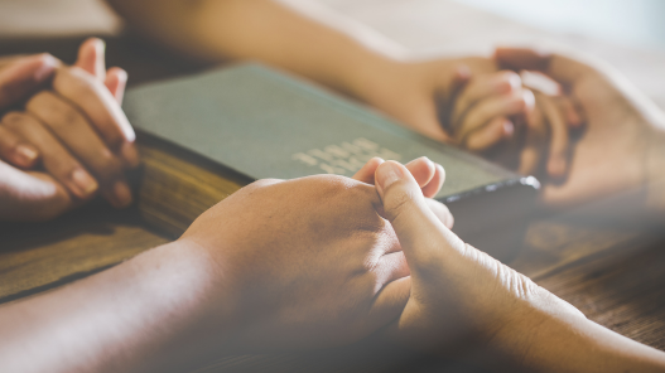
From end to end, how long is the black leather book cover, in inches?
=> 7.9
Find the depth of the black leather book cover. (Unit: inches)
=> 13.9
